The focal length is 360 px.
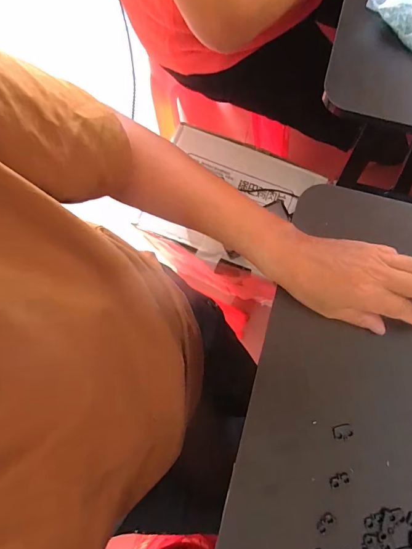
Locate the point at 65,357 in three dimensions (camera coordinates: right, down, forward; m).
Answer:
(-0.080, 0.050, 0.233)

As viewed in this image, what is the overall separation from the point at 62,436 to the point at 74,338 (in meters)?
0.060

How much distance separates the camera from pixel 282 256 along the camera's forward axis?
316 millimetres

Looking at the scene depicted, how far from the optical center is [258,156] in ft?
2.320

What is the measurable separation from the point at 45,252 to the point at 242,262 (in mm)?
472

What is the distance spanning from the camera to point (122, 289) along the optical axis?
0.935 ft

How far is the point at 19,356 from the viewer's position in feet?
0.686

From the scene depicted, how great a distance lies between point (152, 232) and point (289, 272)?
434mm

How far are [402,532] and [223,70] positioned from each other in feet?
2.289

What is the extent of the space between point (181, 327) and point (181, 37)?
1.566 ft

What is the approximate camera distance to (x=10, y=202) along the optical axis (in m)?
0.210

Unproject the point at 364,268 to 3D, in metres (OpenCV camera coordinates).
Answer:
(0.143, -0.006, 0.294)

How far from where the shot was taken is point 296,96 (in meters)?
0.658

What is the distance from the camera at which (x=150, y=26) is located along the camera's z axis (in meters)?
0.620

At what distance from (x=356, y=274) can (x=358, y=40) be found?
1.027 ft

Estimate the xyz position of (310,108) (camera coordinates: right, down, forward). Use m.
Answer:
(0.213, -0.327, 0.675)

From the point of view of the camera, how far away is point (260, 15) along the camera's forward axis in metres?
0.440

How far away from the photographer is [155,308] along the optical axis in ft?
1.101
